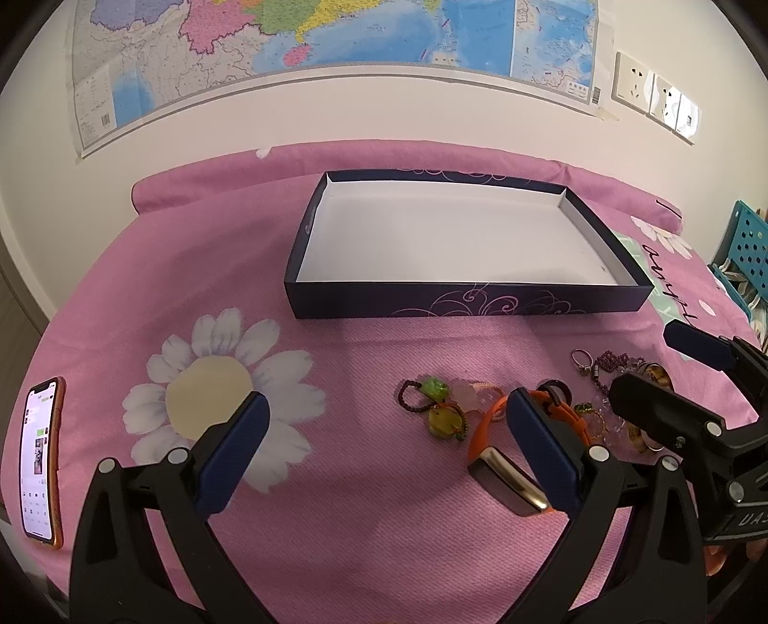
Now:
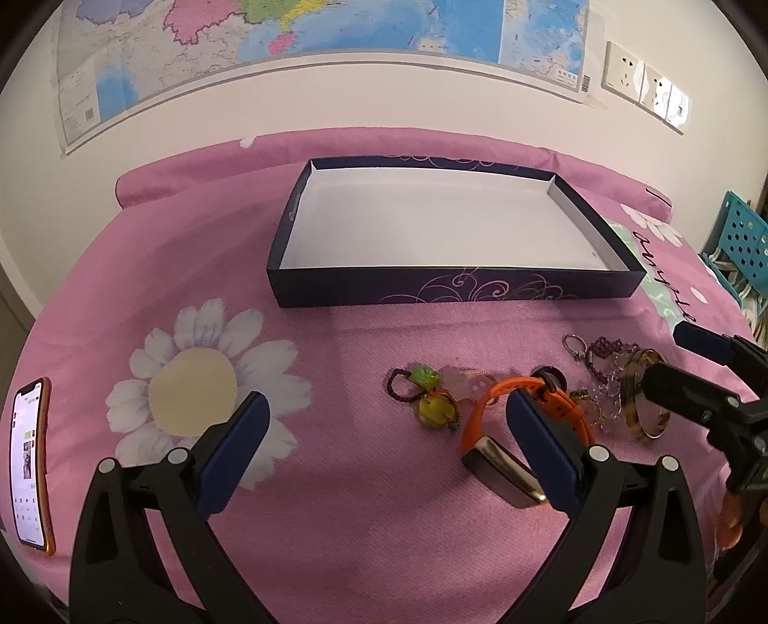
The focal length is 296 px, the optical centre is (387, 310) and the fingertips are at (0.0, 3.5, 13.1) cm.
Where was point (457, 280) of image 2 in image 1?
[468, 295]
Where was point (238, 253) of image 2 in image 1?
[255, 264]
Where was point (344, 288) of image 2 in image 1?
[358, 301]
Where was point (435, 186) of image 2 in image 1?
[448, 200]
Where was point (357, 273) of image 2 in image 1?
[371, 287]
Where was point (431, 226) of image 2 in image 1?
[444, 240]
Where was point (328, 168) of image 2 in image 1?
[342, 181]
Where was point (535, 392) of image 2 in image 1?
[540, 405]
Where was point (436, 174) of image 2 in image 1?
[449, 188]
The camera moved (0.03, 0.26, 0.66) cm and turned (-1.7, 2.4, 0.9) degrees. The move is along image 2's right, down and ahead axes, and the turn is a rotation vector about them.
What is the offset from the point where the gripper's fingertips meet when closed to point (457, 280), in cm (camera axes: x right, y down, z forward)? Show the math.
Same point in image 1: (468, 295)
Lens distortion: small
Without the rotation = (468, 295) rotated by (1.7, -2.4, -0.9) degrees = (455, 285)
Shift in y = 285 - 280 = 5 px, too small to triangulate
Depth ~ 17.2 cm
Right of the camera = (x - centre x) * depth / focal length = (457 - 387) * 17.2 / 296 = 4.1 cm
Down from the camera = (y - centre y) * depth / focal length = (280 - 310) * 17.2 / 296 = -1.7 cm
Offset = (right, down, depth) - fingertips = (4.1, -1.7, 17.2) - (0.0, 3.5, 13.1) = (4.1, -5.2, 4.1) cm
If I closed now, would that point be between the fingertips? no
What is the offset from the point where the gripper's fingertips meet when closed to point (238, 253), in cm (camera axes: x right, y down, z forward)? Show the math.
Same point in image 1: (255, 264)
Lens distortion: too large to triangulate
Depth ~ 21.4 cm
Right of the camera ~ -12.0 cm
Down from the camera ~ -4.6 cm
Offset = (right, down, depth) - fingertips = (-12.0, -4.6, 21.4) - (0.0, 3.5, 13.1) = (-12.0, -8.1, 8.3) cm
If I closed now, would that point be between the fingertips? no
